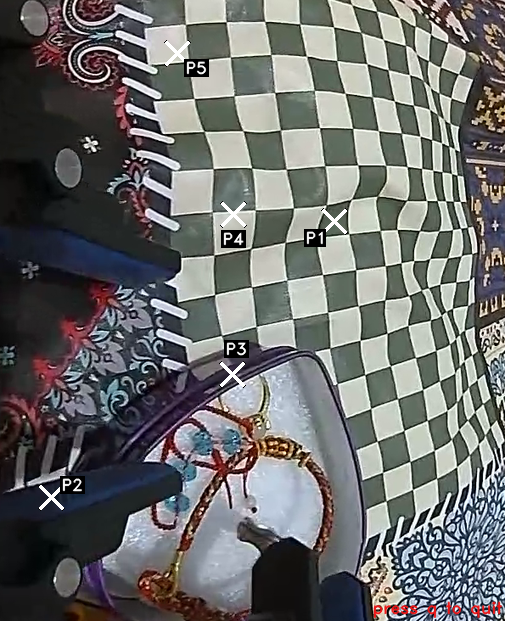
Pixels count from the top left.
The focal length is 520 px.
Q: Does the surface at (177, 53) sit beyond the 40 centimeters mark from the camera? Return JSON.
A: {"answer": false}
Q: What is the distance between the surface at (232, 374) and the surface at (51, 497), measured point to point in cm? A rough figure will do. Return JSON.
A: {"answer_cm": 8}
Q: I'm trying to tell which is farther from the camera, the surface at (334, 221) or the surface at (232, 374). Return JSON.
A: {"answer": "surface at (334, 221)"}
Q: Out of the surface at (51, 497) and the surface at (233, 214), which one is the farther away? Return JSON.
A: {"answer": "surface at (233, 214)"}
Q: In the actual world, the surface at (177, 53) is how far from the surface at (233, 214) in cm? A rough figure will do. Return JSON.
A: {"answer_cm": 6}
